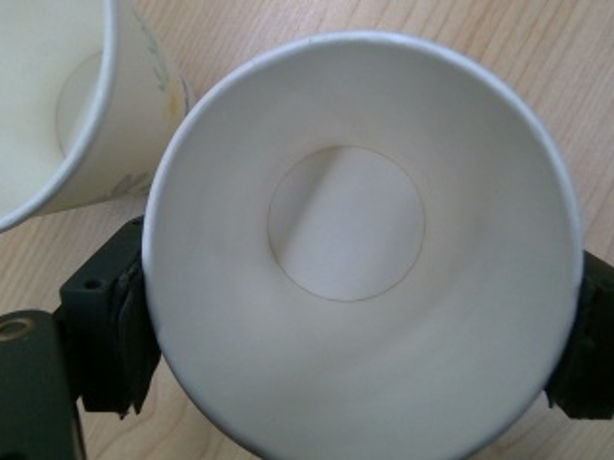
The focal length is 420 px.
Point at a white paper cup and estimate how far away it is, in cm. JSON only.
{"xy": [359, 250], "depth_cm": 13.1}
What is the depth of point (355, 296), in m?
0.133
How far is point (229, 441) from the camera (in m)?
0.156
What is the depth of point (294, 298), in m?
0.125
